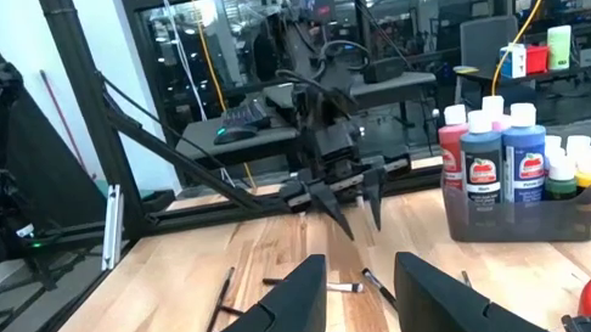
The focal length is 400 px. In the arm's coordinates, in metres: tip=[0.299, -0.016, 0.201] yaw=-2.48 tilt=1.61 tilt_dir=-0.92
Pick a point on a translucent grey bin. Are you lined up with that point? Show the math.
Translucent grey bin: at (528, 212)
Spot straight below the gripper: below the picture
Gap right in the picture ≈ 0.211 m
Gap up in the picture ≈ 0.356 m
Picture right, in the arm's axes = (cos(yaw), sin(yaw)) = (cos(-2.48), sin(-2.48)) = (-0.789, -0.614)
Picture up, in the arm's axes = (-sin(yaw), cos(yaw)) = (0.614, -0.789)
Move = gap right × picture right + gap up × picture up = 0.211 × (-0.789, -0.614) + 0.356 × (0.614, -0.789) = (0.052, -0.410) m
Goal = tip + move = (0.299, -0.016) + (0.052, -0.410) = (0.351, -0.426) m
Distance to move = √(0.052² + (-0.410)²) = 0.413 m
Lined up (within 0.02 m)? 0.413 ≥ 0.02, so no
